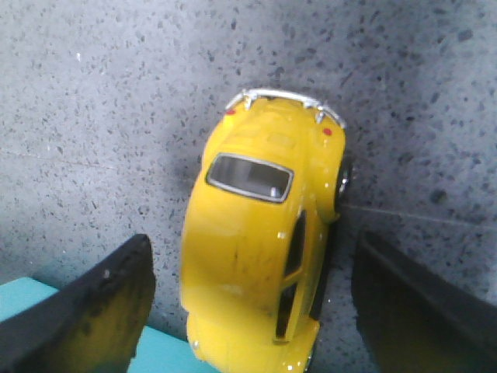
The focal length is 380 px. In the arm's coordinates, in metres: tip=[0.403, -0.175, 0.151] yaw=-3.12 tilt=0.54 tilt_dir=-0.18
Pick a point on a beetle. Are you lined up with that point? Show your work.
Beetle: pixel (248, 234)
Where the gripper would land: (247, 279)
Offset right in the image ≈ 0.003 m
Offset up in the image ≈ 0.018 m
Image right, in the arm's axes = (cos(yaw), sin(yaw)) = (cos(-3.12), sin(-3.12)) = (-1.000, -0.022)
Image up, in the arm's axes = (-sin(yaw), cos(yaw)) = (0.022, -1.000)
Move = offset right × image right + offset up × image up = 0.003 × (-1.000, -0.022) + 0.018 × (0.022, -1.000) = (-0.003, -0.018) m
Goal = tip + move = (0.403, -0.175) + (-0.003, -0.018) = (0.400, -0.193) m
Length of the move = √((-0.003)² + (-0.018)²) = 0.018 m
Lined up (within 0.02 m)? 0.018 < 0.02, so yes
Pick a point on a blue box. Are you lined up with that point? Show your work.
Blue box: pixel (159, 353)
Where the gripper would land: (247, 279)
Offset right in the image ≈ -0.048 m
Offset up in the image ≈ -0.057 m
Image right, in the arm's axes = (cos(yaw), sin(yaw)) = (cos(-3.12), sin(-3.12)) = (-1.000, -0.022)
Image up, in the arm's axes = (-sin(yaw), cos(yaw)) = (0.022, -1.000)
Move = offset right × image right + offset up × image up = -0.048 × (-1.000, -0.022) + (-0.057) × (0.022, -1.000) = (0.047, 0.058) m
Goal = tip + move = (0.403, -0.175) + (0.047, 0.058) = (0.450, -0.117) m
Length of the move = √(0.047² + 0.058²) = 0.075 m
Lined up (within 0.02 m)? 0.075 ≥ 0.02, so no
